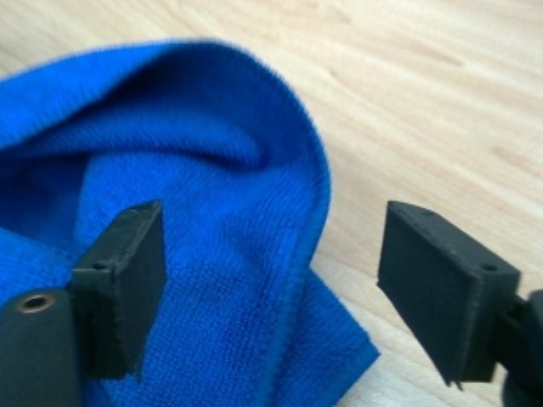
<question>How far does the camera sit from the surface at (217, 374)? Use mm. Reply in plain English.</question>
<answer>The depth of the surface at (217, 374) is 115 mm.</answer>
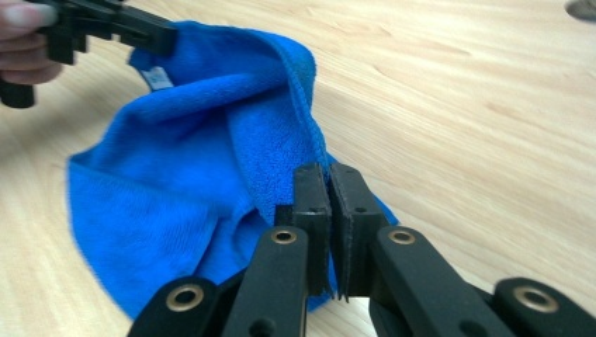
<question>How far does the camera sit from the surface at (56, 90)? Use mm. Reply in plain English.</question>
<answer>The depth of the surface at (56, 90) is 330 mm.</answer>
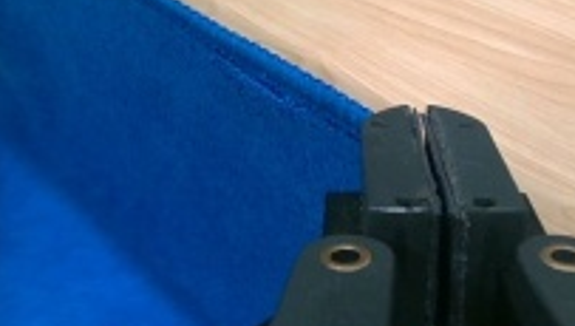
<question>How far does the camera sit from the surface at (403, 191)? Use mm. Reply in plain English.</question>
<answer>The depth of the surface at (403, 191) is 81 mm.</answer>
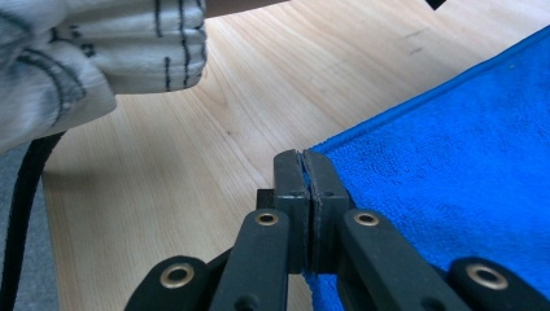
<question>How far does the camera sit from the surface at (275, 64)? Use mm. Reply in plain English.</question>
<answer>The depth of the surface at (275, 64) is 243 mm.</answer>
